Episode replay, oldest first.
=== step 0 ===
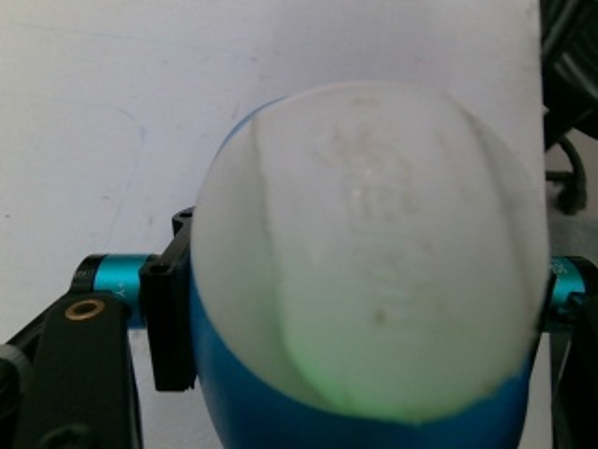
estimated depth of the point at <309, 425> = 70 mm
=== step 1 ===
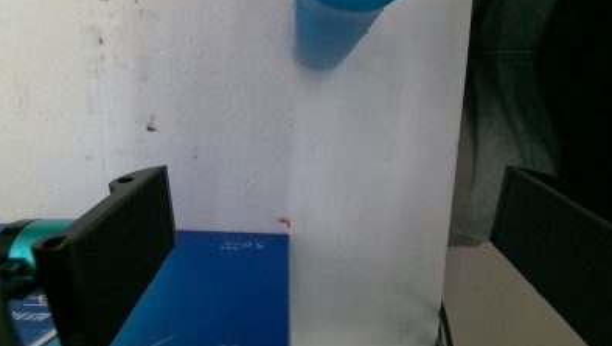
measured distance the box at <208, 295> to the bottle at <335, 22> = 158 mm
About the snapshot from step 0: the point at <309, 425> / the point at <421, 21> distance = 362 mm
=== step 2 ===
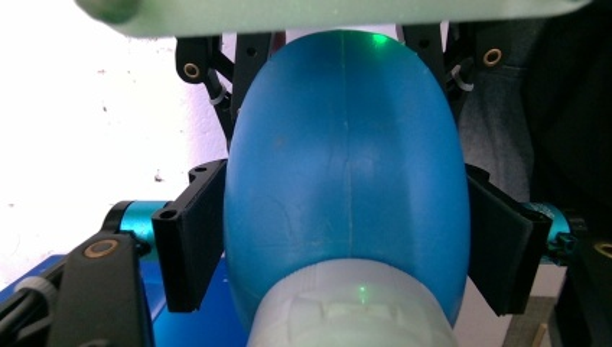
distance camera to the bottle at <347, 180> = 57 mm
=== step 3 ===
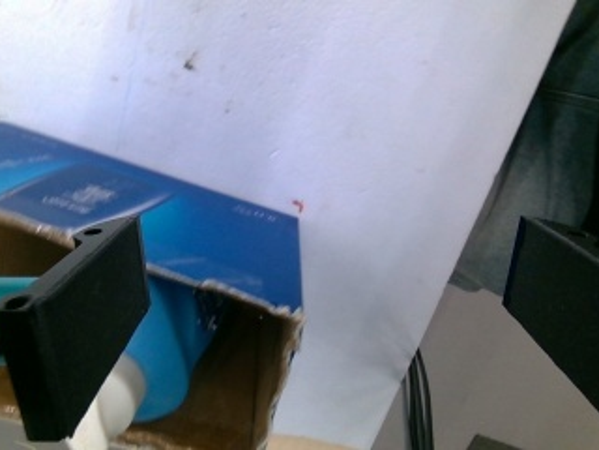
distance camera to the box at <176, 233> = 213 mm
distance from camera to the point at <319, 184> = 328 mm
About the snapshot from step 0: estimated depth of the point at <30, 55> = 336 mm
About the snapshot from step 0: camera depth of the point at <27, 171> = 298 mm
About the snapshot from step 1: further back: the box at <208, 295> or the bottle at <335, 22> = The box
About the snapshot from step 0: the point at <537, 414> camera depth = 242 mm
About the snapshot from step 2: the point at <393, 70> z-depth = 62 mm
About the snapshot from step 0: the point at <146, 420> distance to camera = 239 mm
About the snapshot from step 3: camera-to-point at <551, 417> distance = 1158 mm
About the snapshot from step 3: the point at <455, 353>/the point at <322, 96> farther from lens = The point at <455, 353>
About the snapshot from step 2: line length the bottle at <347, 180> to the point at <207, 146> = 249 mm
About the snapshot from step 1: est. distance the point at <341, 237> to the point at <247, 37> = 183 mm
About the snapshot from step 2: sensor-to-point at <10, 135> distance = 284 mm
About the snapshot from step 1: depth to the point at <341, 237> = 294 mm
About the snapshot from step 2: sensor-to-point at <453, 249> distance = 61 mm
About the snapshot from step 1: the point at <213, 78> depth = 267 mm
